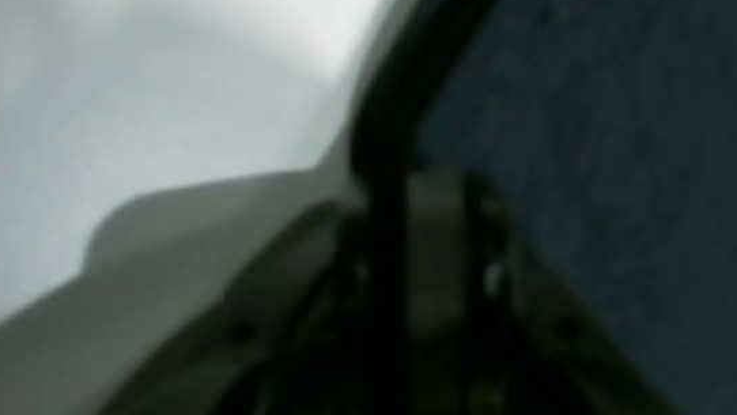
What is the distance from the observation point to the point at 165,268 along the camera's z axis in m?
0.12

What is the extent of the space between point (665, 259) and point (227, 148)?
0.436ft

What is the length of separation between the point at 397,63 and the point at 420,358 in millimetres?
72

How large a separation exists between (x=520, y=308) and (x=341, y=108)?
0.217 feet

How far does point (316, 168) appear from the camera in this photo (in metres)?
0.14

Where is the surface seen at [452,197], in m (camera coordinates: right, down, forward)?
(0.012, -0.001, 0.103)

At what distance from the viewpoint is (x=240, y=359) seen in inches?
3.10

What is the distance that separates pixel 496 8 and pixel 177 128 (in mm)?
76

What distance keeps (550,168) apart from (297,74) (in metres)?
0.07

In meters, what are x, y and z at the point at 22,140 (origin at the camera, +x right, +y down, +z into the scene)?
(-0.049, -0.009, 0.107)

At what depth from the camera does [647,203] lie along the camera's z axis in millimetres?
196

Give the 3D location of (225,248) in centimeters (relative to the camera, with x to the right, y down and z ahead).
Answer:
(-2.4, 0.7, 12.6)

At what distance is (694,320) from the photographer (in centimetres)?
21.1

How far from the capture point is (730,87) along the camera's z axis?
0.22 metres

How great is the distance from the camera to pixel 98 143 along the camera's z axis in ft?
0.37

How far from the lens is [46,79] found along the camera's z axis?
4.31 inches

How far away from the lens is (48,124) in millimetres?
109
